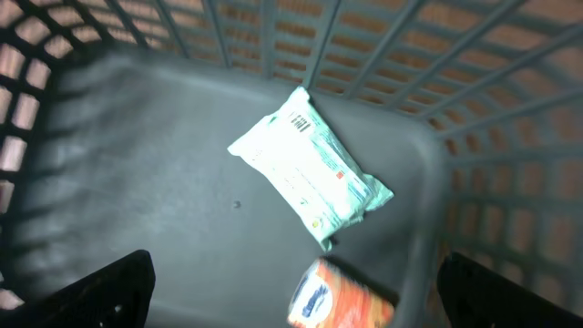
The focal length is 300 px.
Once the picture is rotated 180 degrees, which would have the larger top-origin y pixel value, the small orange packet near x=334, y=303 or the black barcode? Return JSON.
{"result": "the black barcode"}

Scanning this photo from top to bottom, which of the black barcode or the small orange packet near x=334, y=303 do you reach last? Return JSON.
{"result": "the small orange packet"}

